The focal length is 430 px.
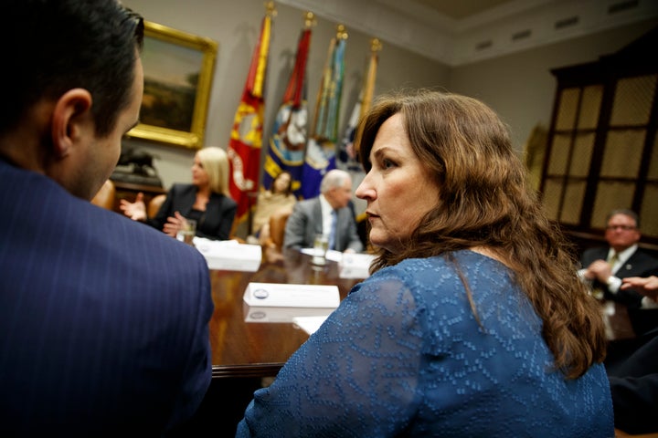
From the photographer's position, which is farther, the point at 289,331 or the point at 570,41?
the point at 570,41

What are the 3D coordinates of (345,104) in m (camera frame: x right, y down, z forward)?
(0.25, -1.72, 6.39)

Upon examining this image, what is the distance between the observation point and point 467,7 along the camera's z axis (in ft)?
21.0

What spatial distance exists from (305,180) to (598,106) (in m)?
3.51

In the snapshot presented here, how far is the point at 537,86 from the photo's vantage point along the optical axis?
19.6 ft

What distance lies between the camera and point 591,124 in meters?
4.79

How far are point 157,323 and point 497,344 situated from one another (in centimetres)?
48

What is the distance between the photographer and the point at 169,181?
5.36 m

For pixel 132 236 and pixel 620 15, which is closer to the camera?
pixel 132 236

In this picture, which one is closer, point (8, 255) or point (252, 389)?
point (8, 255)

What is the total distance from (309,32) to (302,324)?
4918mm

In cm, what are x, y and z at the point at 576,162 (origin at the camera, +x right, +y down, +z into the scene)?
(285, -65, 493)

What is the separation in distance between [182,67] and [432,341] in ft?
17.6

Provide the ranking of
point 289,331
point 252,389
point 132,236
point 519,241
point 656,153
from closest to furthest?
point 132,236 → point 519,241 → point 289,331 → point 252,389 → point 656,153

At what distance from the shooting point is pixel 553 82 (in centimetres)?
577

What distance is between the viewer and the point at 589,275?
2646mm

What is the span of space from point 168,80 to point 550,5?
16.8 feet

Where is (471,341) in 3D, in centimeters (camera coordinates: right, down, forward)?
(21, 18, 62)

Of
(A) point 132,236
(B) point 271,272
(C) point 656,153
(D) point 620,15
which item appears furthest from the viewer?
(D) point 620,15

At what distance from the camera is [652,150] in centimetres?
427

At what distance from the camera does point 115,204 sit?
4484 millimetres

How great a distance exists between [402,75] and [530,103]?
1.94m

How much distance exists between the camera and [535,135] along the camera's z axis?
19.5 feet
